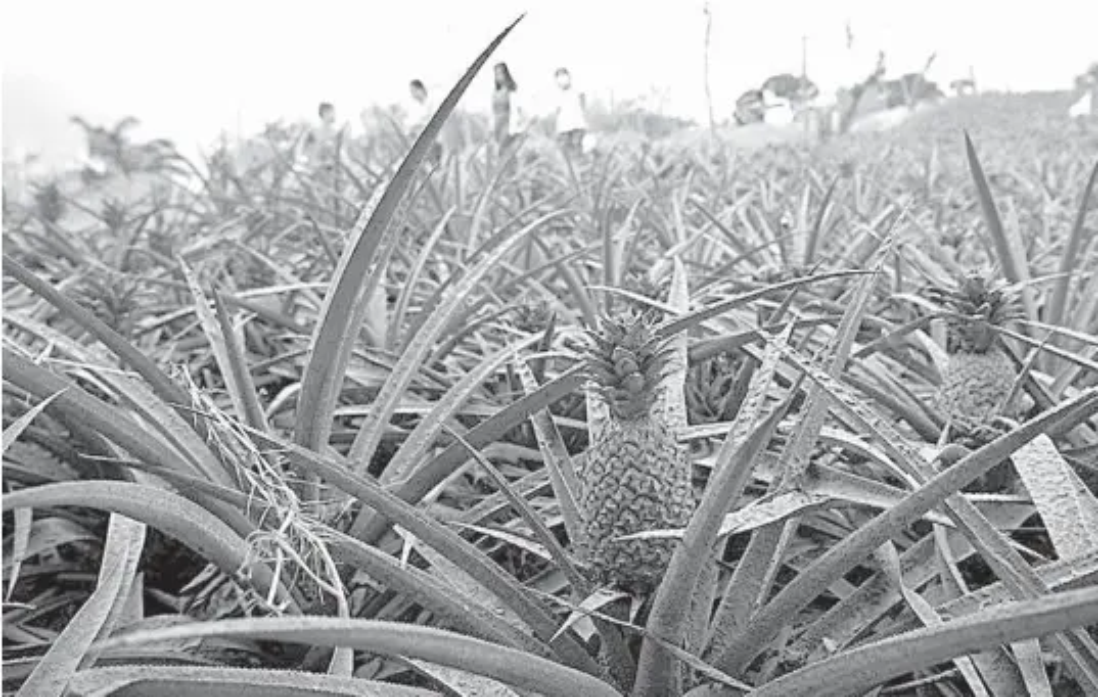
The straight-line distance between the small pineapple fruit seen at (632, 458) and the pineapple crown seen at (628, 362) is 9 centimeters.
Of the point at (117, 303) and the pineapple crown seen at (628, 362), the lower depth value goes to the pineapple crown seen at (628, 362).
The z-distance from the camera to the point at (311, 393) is 153 centimeters.
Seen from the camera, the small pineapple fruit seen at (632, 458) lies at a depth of 142 centimeters.
